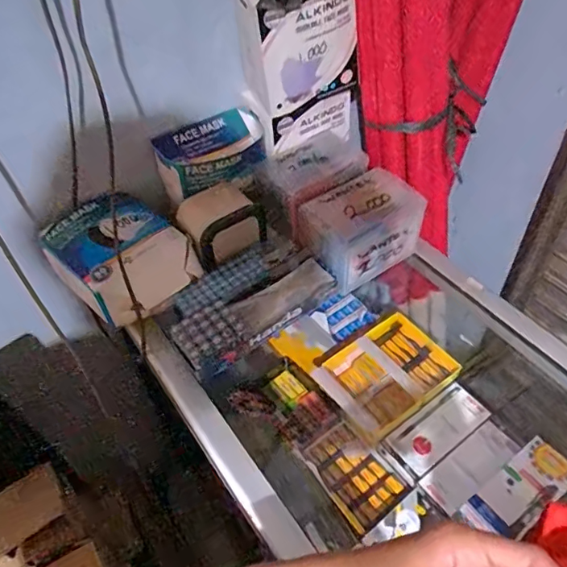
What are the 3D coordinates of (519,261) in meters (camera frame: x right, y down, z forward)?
(0.464, -0.043, 1.004)

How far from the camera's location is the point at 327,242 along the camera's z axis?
0.593 m

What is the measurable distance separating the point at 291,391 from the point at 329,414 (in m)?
0.079

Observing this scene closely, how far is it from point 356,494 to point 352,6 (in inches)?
23.94

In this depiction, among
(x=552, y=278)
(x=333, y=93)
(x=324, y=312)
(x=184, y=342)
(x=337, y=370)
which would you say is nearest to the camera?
(x=184, y=342)

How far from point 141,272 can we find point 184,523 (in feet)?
1.190

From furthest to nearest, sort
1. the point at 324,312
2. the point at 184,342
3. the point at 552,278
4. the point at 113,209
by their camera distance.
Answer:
the point at 552,278 → the point at 324,312 → the point at 113,209 → the point at 184,342

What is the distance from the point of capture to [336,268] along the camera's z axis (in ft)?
1.937

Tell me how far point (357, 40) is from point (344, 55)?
0.022 metres

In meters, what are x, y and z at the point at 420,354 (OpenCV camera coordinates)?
(0.206, 0.107, 0.766)

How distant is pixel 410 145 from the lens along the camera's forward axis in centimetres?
67.5

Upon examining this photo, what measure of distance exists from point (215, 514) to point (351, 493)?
0.622ft

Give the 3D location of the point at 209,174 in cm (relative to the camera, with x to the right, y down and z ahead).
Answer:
(-8.9, -13.2, 61.8)

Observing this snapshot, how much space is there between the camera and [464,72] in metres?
0.721

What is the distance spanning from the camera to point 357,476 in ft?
2.293

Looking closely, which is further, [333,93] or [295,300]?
[333,93]

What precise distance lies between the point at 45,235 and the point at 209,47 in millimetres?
363

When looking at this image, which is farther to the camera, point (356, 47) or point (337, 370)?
point (337, 370)

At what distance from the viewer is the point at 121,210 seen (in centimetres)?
59.6

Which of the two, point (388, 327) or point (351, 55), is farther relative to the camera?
point (388, 327)

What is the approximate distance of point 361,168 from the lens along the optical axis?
2.164 feet

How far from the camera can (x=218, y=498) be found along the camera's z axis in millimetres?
708

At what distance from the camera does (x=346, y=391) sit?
71.5 centimetres
